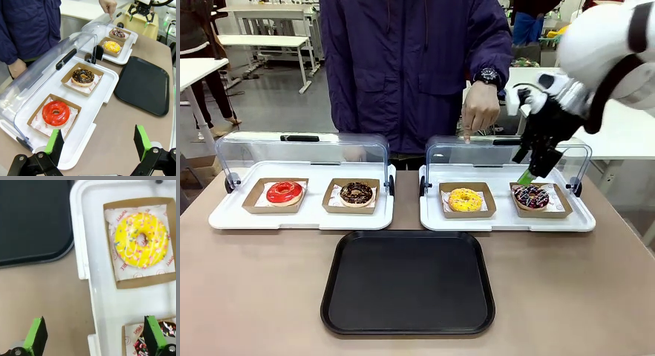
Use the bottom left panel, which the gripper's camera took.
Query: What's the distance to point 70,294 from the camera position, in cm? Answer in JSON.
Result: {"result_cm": 32.3}
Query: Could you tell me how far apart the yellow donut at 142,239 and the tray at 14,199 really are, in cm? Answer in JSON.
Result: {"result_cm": 25.7}
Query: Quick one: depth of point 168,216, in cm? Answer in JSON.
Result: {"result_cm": 30.0}
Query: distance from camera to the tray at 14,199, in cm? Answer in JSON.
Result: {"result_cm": 32.4}
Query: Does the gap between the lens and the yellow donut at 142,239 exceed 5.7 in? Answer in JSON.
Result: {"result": true}
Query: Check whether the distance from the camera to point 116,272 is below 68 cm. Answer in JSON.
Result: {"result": true}
